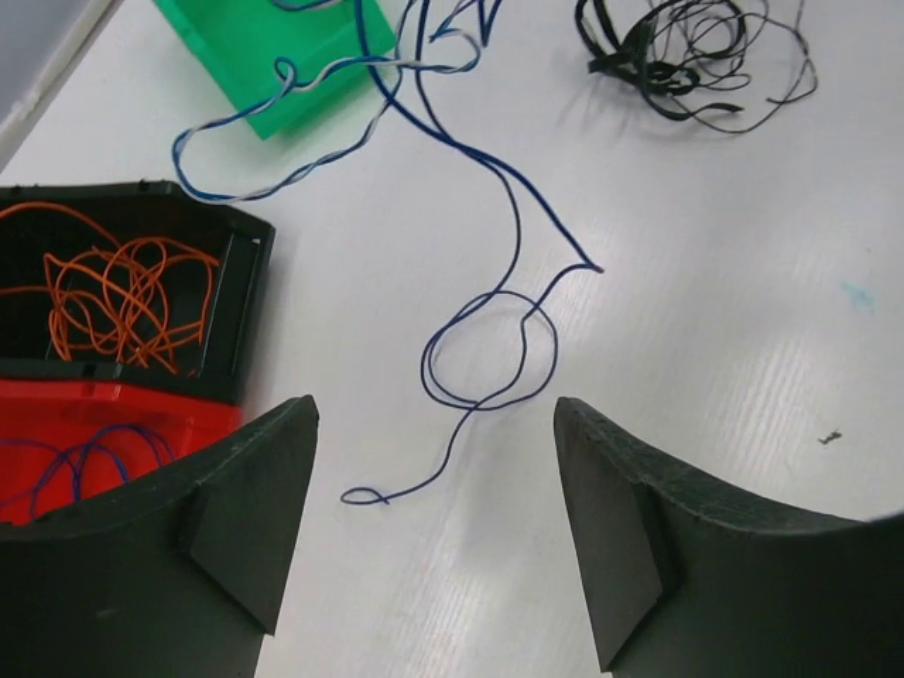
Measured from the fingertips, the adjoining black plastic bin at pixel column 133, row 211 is 282 millimetres away.
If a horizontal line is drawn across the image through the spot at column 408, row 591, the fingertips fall above it.
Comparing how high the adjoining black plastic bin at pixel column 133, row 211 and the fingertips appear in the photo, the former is higher.
